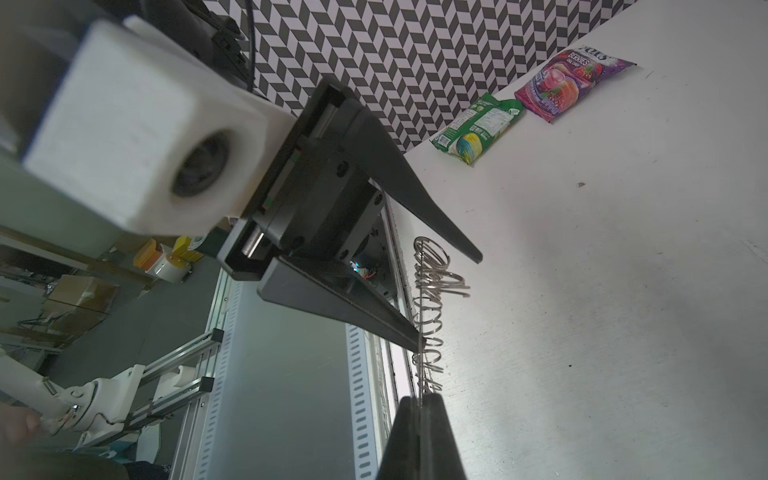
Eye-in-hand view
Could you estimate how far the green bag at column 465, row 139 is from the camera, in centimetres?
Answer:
Roughly 53.6 centimetres from the viewpoint.
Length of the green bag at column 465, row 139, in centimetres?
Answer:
Maybe 15.7 centimetres.
